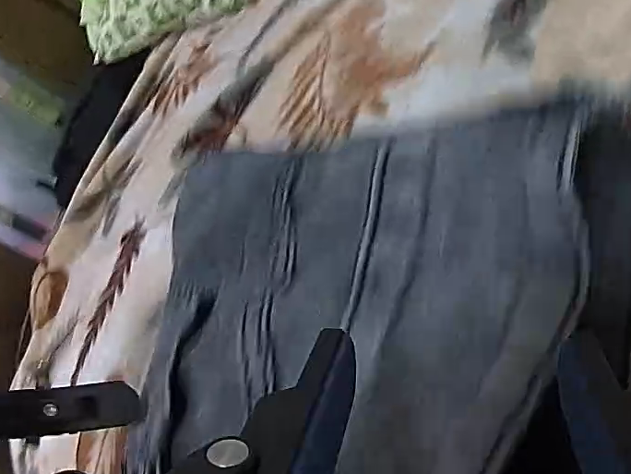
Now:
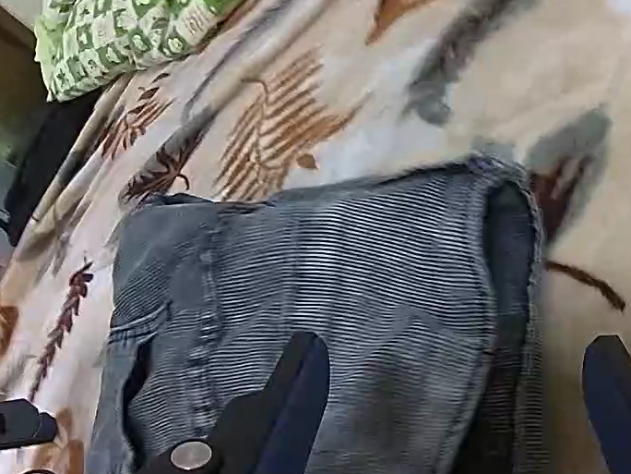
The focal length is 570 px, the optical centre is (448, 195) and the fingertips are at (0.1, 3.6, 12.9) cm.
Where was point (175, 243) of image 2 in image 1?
[235, 196]
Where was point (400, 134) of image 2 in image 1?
[480, 75]
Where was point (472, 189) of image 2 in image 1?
[564, 131]
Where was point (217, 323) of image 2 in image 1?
[295, 273]
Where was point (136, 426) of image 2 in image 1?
[185, 388]
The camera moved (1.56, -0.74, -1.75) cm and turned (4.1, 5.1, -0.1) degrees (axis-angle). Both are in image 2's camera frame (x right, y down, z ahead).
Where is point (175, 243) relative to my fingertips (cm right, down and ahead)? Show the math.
Match in image 1: (235, 196)
Lens distortion: too large to triangulate
Depth ≈ 22.0 cm
Right of the camera ≈ -11.5 cm
Down from the camera ≈ 2.0 cm
Offset = (right, down, depth) − fingertips = (-11.5, 2.0, 22.0) − (0.1, 3.6, 12.9) = (-11.6, -1.6, 9.1) cm
Would the fingertips close on that exact spot? no
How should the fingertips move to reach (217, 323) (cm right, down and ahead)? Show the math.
Match in image 1: (295, 273)
Lens distortion: too large to triangulate
Depth ≈ 18.6 cm
Right of the camera ≈ -8.2 cm
Down from the camera ≈ 4.5 cm
Offset = (right, down, depth) − fingertips = (-8.2, 4.5, 18.6) − (0.1, 3.6, 12.9) = (-8.3, 0.9, 5.7) cm
Would the fingertips close on that exact spot? no
